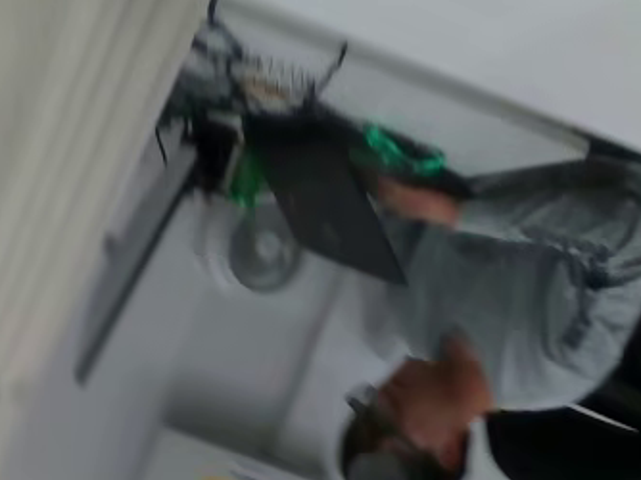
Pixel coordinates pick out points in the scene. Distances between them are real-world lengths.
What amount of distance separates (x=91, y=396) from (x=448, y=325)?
3.825 feet

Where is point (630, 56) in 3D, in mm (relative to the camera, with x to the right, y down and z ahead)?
(144, -86, 558)

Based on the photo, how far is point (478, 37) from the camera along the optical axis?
609 mm

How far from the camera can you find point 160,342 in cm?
270.0

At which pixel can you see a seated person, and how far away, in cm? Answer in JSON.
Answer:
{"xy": [526, 296], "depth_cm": 172.1}

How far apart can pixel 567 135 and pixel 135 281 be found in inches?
25.73

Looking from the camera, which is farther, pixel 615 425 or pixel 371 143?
pixel 615 425

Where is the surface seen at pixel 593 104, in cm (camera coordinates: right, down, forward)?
(15.3, -7.6, 66.7)

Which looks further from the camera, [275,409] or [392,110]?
[275,409]

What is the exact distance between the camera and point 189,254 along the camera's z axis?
2.68 m

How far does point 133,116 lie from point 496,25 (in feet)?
0.95

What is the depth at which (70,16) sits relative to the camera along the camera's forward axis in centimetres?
72.3

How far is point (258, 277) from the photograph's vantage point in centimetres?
264.8

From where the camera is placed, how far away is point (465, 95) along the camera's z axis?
117.9 cm

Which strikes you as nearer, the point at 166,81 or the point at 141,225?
the point at 166,81

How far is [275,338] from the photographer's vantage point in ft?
8.95

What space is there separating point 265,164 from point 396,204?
1.131ft

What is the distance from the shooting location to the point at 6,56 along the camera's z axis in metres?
0.72
